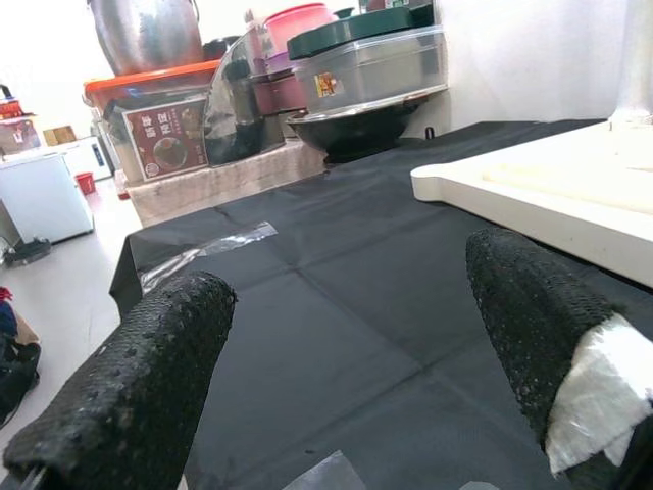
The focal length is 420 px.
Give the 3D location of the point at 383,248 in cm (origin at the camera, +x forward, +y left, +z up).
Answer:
(42.1, -5.3, -0.8)

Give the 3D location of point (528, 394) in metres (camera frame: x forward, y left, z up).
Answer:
(0.079, -0.038, -0.029)

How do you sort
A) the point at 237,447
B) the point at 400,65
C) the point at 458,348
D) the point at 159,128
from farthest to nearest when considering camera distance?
the point at 159,128, the point at 400,65, the point at 458,348, the point at 237,447

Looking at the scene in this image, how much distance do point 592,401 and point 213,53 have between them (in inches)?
55.61

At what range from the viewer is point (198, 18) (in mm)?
1224

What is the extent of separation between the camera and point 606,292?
0.971 ft

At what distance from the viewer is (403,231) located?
45.4cm

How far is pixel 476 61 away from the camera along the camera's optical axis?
0.939 meters

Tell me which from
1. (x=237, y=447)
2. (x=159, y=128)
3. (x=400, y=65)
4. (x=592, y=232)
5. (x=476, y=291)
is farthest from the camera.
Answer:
(x=159, y=128)

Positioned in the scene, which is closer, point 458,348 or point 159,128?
point 458,348

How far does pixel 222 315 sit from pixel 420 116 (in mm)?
1127

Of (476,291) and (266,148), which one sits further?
(266,148)

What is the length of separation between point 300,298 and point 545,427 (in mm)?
291

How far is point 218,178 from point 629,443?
1.201 metres

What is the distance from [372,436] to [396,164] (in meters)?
0.577

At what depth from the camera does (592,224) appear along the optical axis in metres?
0.323

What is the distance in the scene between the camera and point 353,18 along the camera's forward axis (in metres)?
0.909

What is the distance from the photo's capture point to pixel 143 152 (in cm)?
112.3

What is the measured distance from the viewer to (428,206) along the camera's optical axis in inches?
20.05

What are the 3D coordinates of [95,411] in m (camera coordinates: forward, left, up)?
(0.059, 0.033, -0.024)

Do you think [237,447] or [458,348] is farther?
[458,348]

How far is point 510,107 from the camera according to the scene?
90.5 centimetres

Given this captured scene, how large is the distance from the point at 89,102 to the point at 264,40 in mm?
552
